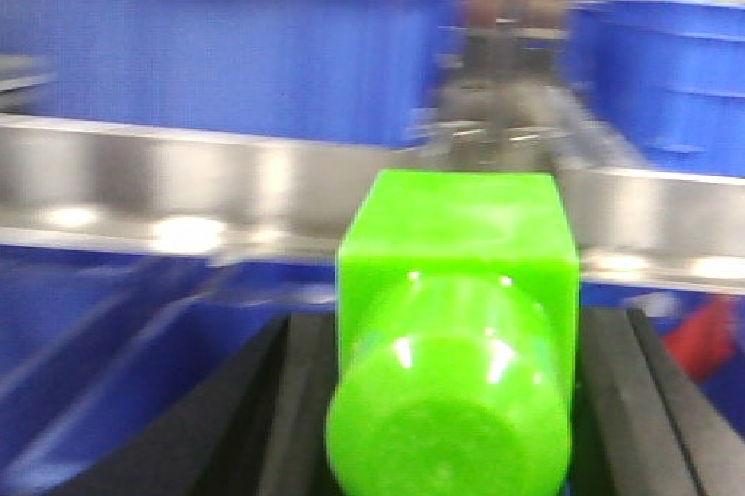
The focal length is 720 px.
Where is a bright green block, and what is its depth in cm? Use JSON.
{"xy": [454, 272], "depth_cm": 9.3}
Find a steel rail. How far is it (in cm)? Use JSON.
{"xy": [216, 186], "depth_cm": 61.2}
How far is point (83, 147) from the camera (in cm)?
59.5
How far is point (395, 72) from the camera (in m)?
0.62
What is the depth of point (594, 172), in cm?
60.5
